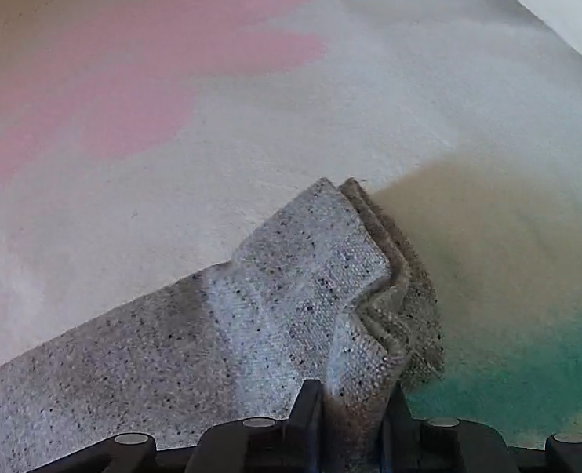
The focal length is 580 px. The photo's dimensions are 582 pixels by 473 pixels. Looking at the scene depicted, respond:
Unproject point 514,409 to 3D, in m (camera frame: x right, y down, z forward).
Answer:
(0.074, 0.058, 0.181)

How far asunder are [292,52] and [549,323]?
220 millimetres

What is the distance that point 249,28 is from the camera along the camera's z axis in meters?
0.370

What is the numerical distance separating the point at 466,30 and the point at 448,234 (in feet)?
0.450

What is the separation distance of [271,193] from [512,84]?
0.421 feet

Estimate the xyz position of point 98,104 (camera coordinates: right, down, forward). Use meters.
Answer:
(-0.129, -0.088, 0.375)

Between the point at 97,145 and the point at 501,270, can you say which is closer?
the point at 501,270

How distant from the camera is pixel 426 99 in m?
0.280

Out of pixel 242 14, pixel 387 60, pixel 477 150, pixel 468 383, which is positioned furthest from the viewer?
pixel 242 14

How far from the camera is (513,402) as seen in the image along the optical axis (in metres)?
0.183

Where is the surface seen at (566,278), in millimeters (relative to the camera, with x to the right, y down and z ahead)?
(102, 15, 203)

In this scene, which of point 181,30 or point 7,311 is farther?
point 181,30

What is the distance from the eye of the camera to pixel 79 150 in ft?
1.142

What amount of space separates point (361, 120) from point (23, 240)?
19.9cm

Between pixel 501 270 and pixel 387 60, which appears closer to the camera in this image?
pixel 501 270

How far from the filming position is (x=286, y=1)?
378 mm

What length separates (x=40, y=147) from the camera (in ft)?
1.208

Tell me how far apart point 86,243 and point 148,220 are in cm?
3.7

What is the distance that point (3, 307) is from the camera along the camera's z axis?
288 millimetres

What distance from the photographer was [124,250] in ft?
0.927

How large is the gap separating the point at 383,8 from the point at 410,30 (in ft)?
0.110

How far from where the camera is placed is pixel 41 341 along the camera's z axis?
265 millimetres

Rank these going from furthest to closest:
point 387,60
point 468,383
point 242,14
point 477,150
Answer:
1. point 242,14
2. point 387,60
3. point 477,150
4. point 468,383
